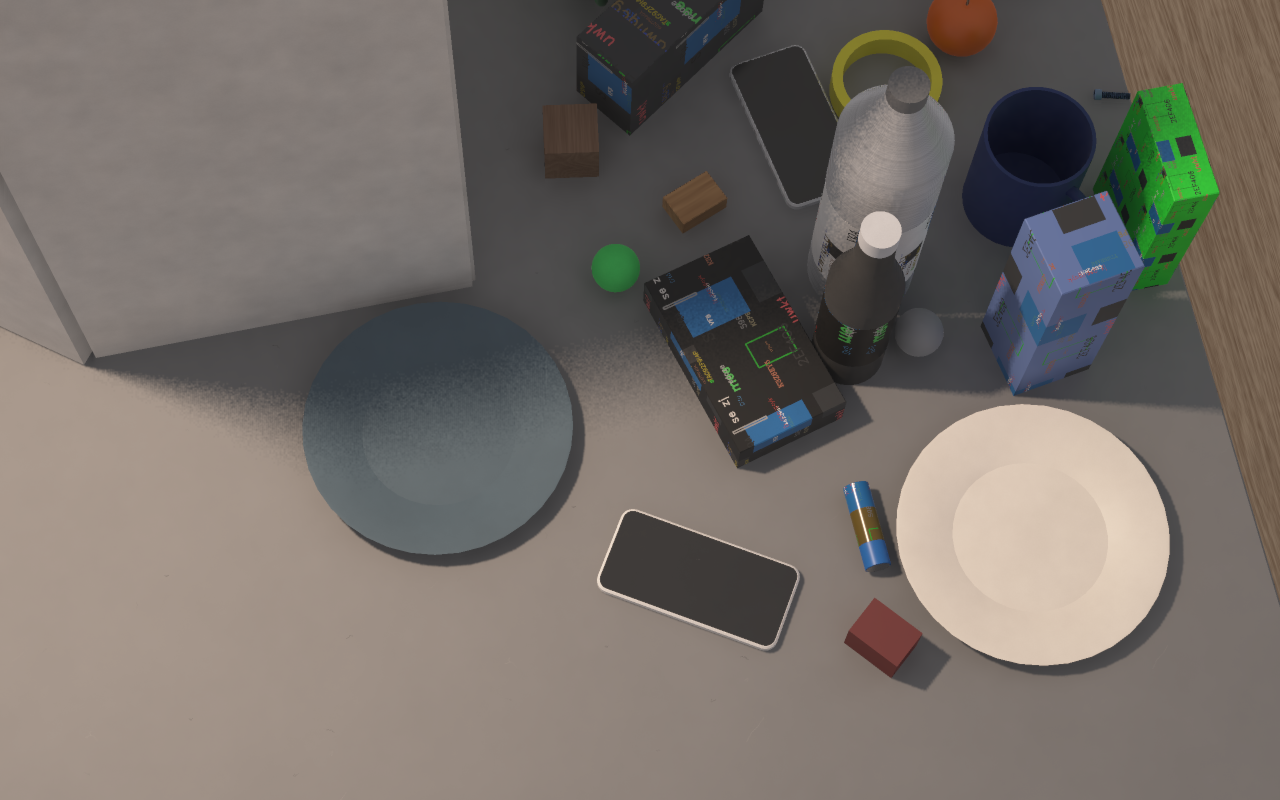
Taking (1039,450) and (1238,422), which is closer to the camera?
(1039,450)

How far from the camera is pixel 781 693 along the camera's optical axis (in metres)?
1.788

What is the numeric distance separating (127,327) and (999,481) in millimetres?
707

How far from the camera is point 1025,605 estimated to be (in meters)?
1.815

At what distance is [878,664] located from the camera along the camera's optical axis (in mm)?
1789

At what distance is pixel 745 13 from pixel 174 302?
1.797 ft

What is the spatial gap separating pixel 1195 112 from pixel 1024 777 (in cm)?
130.6

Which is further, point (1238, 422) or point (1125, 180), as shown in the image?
point (1238, 422)

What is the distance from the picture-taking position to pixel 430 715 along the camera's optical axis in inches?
69.89

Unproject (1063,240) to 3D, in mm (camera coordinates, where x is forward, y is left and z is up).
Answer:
(1709, -314, 118)

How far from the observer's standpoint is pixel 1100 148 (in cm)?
196.8

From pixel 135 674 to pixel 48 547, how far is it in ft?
0.418

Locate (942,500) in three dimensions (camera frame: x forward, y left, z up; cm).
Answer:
(184.0, -24.1, -8.0)

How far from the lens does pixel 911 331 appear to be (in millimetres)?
1862

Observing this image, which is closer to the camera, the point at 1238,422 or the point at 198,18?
the point at 198,18

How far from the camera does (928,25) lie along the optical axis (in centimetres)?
197.3

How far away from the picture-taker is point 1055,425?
186.0 cm
